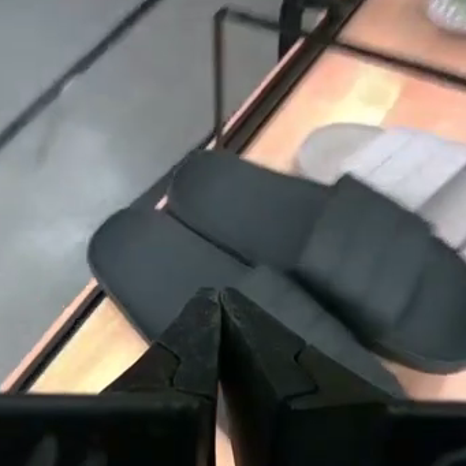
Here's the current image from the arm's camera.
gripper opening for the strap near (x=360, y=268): 2.8 in.
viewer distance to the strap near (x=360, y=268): 10.5 in.
